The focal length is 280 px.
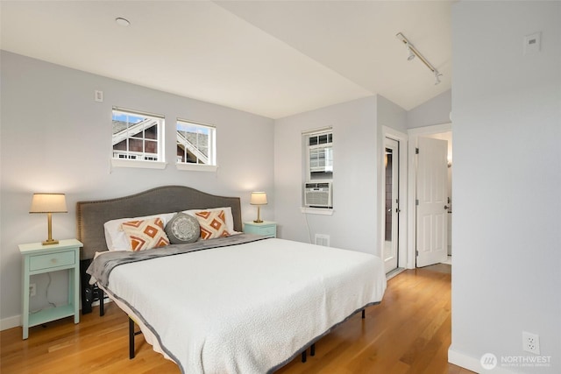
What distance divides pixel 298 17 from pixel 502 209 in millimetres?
2011

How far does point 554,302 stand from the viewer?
64.2 inches

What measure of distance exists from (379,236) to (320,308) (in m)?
2.18

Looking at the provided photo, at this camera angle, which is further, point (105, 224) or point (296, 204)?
point (296, 204)

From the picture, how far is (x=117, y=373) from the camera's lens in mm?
1863

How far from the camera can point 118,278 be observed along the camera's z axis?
205cm

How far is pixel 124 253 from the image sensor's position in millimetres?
2570

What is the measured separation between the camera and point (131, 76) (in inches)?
119

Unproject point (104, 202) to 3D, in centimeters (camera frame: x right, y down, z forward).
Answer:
(-189, 17, 296)

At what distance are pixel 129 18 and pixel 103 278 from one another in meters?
2.03

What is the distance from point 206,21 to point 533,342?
10.3 ft

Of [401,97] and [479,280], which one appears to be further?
[401,97]

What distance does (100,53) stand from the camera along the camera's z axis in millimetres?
2533

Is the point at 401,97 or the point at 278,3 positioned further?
the point at 401,97

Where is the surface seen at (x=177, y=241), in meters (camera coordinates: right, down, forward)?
(-1.13, 0.60, 3.02)

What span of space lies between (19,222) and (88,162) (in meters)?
0.79

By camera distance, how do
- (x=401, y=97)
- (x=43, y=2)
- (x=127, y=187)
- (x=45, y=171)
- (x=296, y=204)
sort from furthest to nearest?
(x=296, y=204)
(x=401, y=97)
(x=127, y=187)
(x=45, y=171)
(x=43, y=2)

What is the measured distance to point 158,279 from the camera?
1871 mm

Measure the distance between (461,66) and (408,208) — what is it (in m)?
2.70

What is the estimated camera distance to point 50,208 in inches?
96.8

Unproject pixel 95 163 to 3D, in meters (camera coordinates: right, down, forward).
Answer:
(-2.01, -0.26, 2.99)

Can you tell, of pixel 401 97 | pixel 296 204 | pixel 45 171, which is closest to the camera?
pixel 45 171

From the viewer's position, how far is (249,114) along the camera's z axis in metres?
4.54
